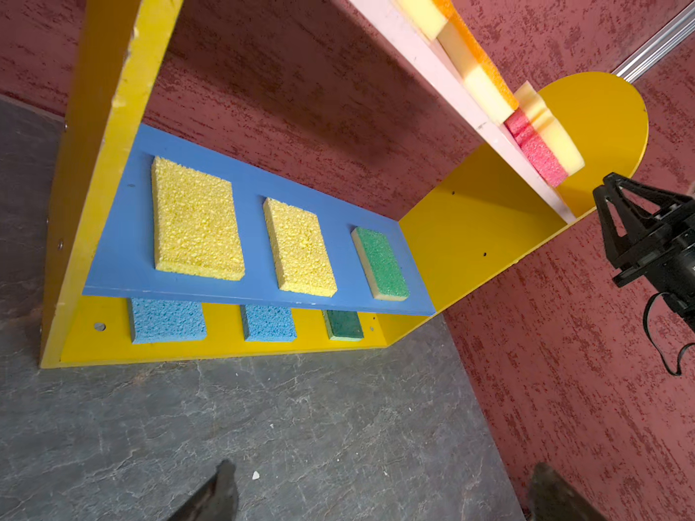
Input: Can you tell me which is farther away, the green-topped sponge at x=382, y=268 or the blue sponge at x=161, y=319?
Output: Of the green-topped sponge at x=382, y=268 and the blue sponge at x=161, y=319, the more remote from the camera is the green-topped sponge.
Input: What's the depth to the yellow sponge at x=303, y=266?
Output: The range from the camera to the yellow sponge at x=303, y=266 is 0.404 meters.
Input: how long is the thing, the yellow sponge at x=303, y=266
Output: The true length of the yellow sponge at x=303, y=266, not its pixel size, is 0.119 meters.
